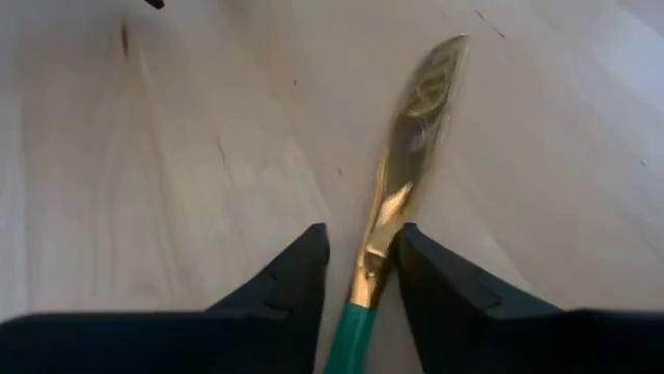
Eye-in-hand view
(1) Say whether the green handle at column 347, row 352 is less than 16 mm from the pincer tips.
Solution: No
